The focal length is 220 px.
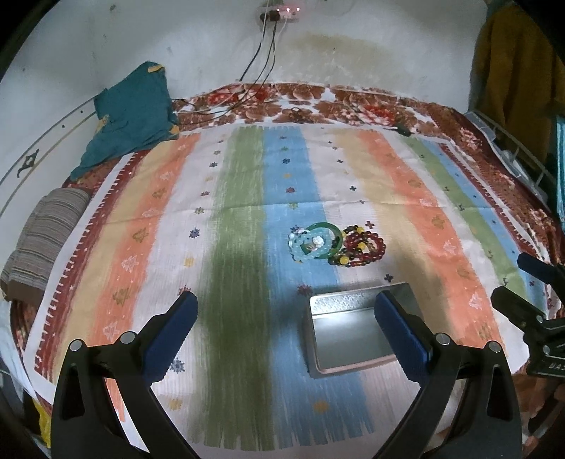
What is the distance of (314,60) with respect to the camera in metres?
0.75

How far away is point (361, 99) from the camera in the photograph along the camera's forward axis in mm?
796

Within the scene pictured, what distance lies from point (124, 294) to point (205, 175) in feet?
1.10

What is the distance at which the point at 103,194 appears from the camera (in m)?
0.46

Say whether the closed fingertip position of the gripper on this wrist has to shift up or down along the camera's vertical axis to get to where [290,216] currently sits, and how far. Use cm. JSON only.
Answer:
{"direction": "up", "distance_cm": 6.7}

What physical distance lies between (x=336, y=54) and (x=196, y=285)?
1.05m

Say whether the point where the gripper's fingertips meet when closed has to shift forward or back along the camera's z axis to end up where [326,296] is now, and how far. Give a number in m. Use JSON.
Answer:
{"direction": "forward", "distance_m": 0.119}

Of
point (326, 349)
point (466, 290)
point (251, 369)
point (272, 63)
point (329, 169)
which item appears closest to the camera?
point (251, 369)

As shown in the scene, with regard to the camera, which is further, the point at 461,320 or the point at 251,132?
the point at 251,132

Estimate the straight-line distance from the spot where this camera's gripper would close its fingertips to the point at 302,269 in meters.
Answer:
0.21

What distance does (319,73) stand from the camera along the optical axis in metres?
0.80

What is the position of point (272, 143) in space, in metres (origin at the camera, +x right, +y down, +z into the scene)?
(-0.042, -0.262, 0.597)

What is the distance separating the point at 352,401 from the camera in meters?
0.20

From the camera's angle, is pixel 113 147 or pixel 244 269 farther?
pixel 113 147

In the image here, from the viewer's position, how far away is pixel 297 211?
422 millimetres

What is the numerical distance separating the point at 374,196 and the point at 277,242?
0.25 meters

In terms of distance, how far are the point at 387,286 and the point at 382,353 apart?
0.10m

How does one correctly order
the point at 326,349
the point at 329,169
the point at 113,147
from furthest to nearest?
the point at 113,147
the point at 329,169
the point at 326,349

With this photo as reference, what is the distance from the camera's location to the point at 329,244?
0.37m

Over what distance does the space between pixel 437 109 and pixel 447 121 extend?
0.09 m

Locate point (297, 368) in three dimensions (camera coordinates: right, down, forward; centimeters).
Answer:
(1.5, 17.3, 23.9)

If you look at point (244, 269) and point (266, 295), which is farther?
point (244, 269)

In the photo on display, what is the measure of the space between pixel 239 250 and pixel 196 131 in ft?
1.82

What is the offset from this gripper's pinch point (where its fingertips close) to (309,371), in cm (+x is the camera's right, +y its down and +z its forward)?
(2.9, 14.1, 10.3)

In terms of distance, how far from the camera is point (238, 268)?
1.103ft

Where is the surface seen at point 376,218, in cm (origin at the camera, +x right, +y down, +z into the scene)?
(18.0, -2.9, 41.0)

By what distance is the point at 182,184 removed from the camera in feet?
1.55
